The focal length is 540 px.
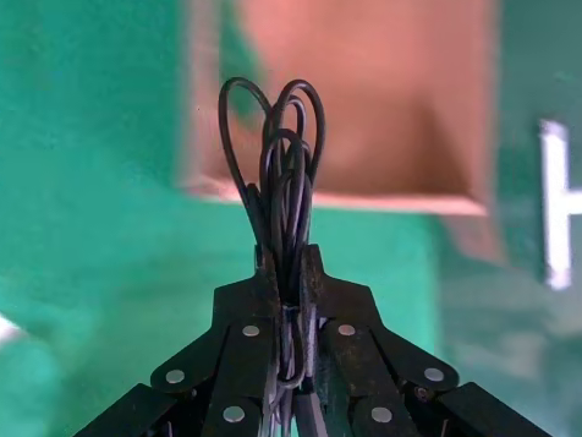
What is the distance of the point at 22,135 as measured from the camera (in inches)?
9.94

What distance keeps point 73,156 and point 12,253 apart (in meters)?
0.06

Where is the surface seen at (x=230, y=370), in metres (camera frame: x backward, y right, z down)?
(-0.097, -0.011, 0.028)

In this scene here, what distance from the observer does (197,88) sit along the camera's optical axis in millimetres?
300

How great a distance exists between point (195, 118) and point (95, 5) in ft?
0.25

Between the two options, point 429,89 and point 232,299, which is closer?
point 232,299

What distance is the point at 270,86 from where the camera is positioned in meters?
0.32

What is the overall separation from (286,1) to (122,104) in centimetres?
12.3

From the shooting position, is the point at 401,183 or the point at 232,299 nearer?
the point at 232,299

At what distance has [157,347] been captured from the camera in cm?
28.0

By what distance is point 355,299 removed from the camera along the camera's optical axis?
0.13 metres

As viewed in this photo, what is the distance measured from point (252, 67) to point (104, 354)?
18.2cm

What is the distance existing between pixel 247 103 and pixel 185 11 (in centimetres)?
6.0

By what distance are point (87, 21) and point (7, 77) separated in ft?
0.17

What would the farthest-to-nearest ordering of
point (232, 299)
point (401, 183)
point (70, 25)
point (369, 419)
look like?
point (401, 183) → point (70, 25) → point (232, 299) → point (369, 419)

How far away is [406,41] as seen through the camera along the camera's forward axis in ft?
1.25

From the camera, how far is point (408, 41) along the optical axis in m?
0.38

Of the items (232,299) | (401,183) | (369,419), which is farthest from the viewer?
(401,183)

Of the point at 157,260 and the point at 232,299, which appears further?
the point at 157,260

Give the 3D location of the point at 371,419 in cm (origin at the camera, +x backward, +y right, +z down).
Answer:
(-8.5, 1.3, 3.2)

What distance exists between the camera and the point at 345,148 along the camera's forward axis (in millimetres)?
349

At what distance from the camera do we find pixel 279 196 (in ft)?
0.48

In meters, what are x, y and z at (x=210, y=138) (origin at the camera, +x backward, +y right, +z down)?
(-0.302, -0.046, -0.045)
